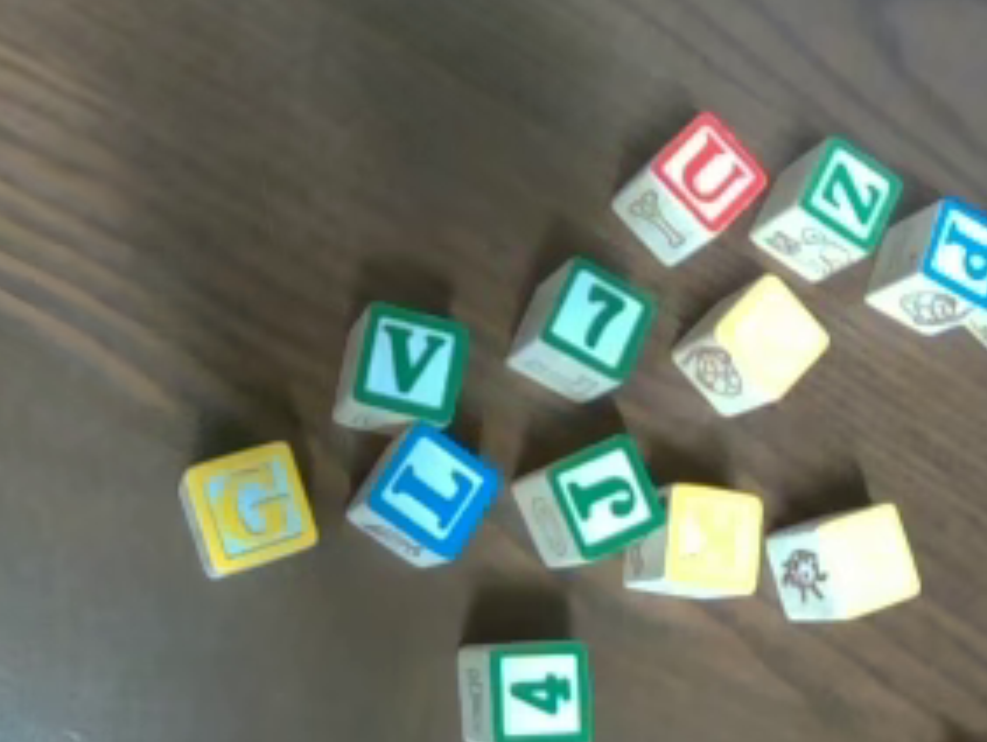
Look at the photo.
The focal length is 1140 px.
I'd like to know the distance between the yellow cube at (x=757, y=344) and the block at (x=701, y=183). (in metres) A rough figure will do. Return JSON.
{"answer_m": 0.05}
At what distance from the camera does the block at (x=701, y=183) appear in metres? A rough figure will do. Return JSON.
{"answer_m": 0.35}
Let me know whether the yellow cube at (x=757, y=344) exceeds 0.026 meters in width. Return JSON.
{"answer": true}
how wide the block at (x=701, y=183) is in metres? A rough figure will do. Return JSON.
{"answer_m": 0.04}
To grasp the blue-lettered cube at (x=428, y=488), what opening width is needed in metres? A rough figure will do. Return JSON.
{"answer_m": 0.03}
